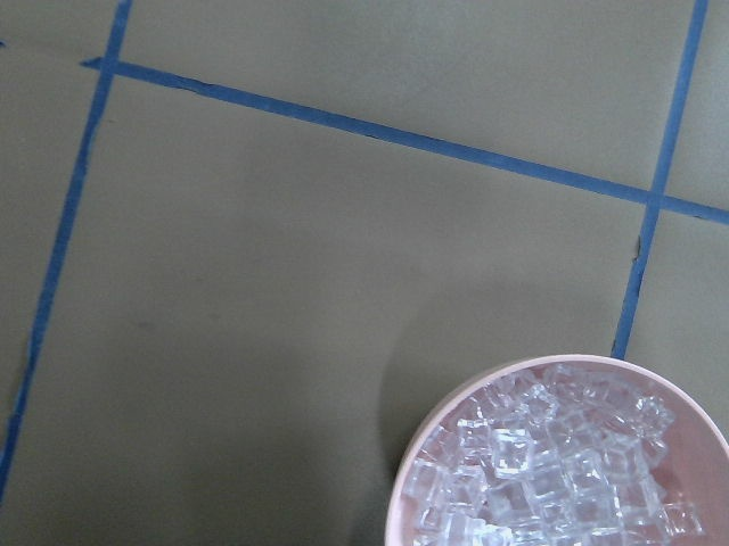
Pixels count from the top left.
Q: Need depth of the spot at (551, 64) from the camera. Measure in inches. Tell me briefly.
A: The spot at (551, 64) sits 15.2 in from the camera.
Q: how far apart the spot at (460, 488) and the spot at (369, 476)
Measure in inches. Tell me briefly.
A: The distance from the spot at (460, 488) to the spot at (369, 476) is 2.9 in.
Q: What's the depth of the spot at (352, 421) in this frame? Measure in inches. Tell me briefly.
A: From where the picture was taken, the spot at (352, 421) is about 14.9 in away.
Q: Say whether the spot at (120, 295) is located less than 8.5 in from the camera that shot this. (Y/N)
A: N
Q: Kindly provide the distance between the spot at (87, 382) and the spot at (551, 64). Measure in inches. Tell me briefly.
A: The spot at (87, 382) and the spot at (551, 64) are 15.9 in apart.
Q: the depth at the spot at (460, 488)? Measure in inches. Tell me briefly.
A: The spot at (460, 488) has a depth from the camera of 13.2 in.
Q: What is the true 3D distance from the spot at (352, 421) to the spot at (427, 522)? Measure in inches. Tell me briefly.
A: Measured point to point, the spot at (352, 421) and the spot at (427, 522) are 3.3 in apart.
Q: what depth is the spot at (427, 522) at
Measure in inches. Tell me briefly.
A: The spot at (427, 522) has a depth from the camera of 13.4 in.
